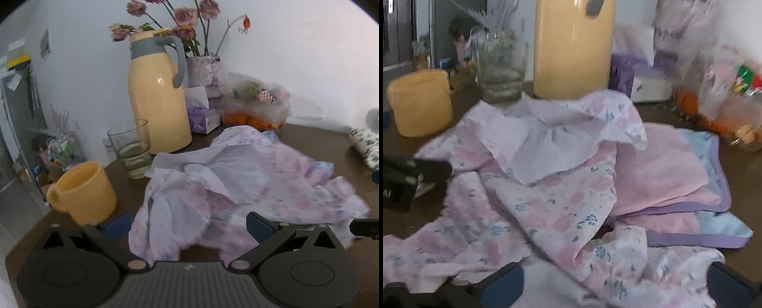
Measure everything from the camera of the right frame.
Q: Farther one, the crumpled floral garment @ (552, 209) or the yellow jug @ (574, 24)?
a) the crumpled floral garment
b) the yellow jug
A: b
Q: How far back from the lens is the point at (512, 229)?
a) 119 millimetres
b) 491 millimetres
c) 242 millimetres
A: c
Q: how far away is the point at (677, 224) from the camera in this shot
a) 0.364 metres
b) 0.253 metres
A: b
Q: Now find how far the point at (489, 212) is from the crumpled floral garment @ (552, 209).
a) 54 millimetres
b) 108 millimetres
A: a
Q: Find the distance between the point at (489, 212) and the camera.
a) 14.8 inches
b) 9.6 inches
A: b
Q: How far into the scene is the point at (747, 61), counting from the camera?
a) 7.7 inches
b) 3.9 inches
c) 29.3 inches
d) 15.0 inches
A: d
